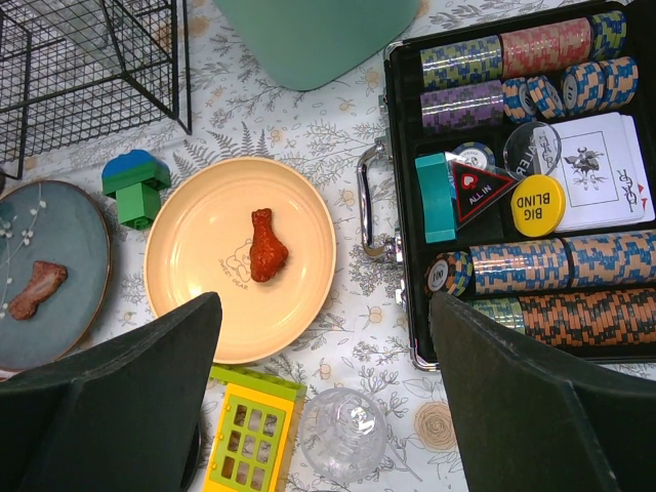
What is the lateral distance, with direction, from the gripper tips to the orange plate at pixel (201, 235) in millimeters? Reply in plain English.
The side-to-side move that centers the gripper on the orange plate is 132 millimeters left.

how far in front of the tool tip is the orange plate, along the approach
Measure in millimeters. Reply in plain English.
Along the tool axis, the orange plate sits beyond the tool tip by 199 millimeters.

